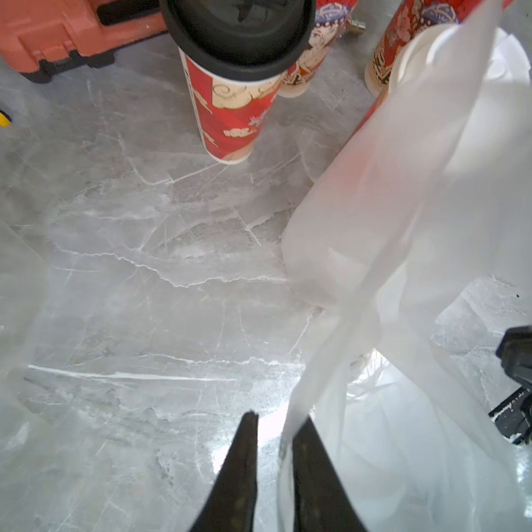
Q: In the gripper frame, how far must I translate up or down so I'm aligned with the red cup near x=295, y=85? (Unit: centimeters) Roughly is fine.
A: 10 cm up
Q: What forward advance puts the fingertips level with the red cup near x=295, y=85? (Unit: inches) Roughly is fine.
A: ~12 in
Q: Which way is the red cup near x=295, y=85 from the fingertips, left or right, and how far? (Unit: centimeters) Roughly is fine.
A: 2 cm to the right
